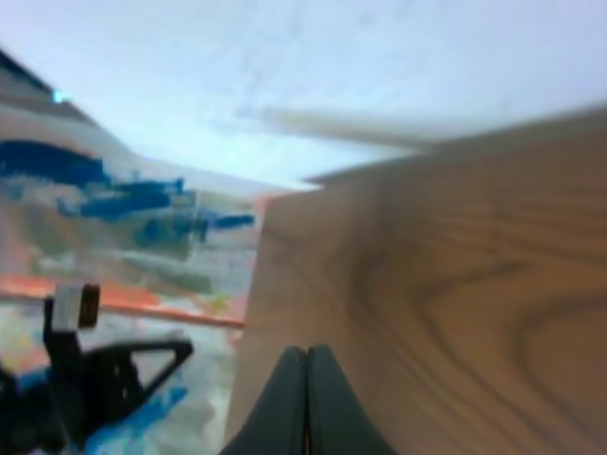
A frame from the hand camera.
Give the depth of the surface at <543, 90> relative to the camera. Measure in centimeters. 19.3 cm
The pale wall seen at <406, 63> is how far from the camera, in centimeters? 21.4 cm
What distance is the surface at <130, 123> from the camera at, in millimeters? 685 mm
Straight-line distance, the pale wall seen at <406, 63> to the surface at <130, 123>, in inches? 23.2 in
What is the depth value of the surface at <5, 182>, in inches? 43.6 in
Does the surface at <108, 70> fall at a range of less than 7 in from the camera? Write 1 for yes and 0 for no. 0
